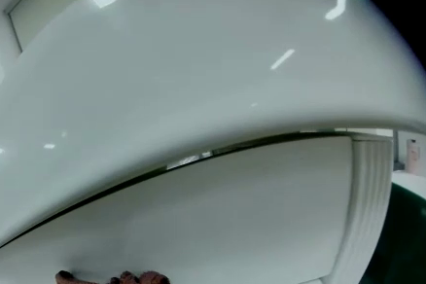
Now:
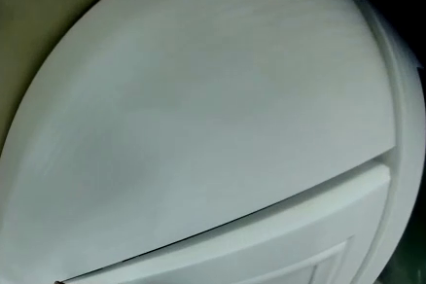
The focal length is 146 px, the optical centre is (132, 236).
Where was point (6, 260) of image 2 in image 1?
[17, 263]
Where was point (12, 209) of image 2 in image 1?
[56, 241]
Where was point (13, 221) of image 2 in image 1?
[51, 247]
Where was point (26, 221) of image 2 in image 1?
[66, 252]
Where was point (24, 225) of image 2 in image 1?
[62, 253]
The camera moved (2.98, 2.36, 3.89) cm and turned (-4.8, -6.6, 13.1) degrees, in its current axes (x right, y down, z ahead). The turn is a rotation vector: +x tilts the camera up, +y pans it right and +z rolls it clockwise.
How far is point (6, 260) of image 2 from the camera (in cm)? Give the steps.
Match in image 1: (17, 263)
Lens distortion: too large to triangulate
Depth by eye ≈ 14.2 cm
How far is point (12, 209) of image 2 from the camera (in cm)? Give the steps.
Match in image 1: (56, 241)
Lens distortion: too large to triangulate
Depth by eye ≈ 7.7 cm
